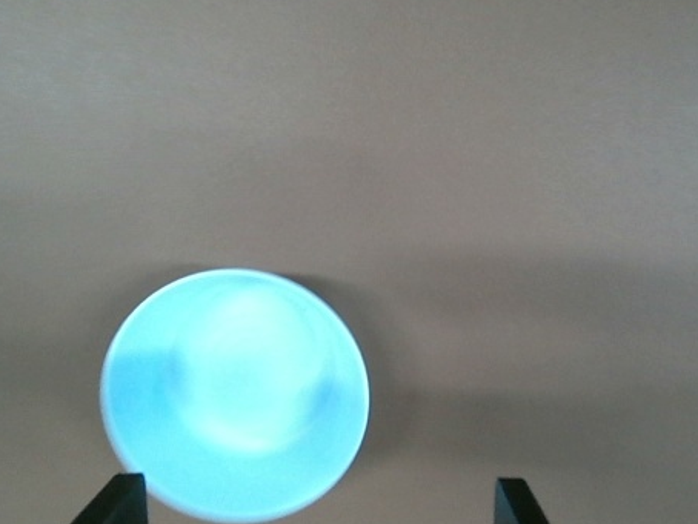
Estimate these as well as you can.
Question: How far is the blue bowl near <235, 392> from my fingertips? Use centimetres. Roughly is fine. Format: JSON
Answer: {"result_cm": 16}

